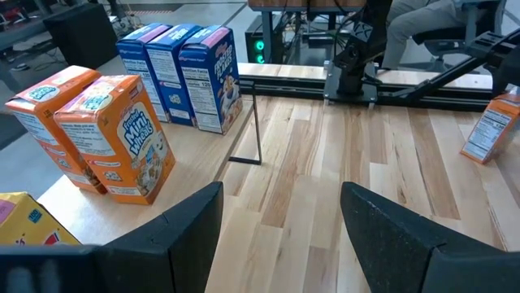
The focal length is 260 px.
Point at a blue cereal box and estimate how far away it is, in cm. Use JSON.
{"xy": [163, 47], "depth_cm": 31.0}
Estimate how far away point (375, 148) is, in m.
0.536
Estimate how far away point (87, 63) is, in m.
2.910
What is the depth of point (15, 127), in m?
2.263
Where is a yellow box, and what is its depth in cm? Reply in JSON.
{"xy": [29, 227], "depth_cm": 15.3}
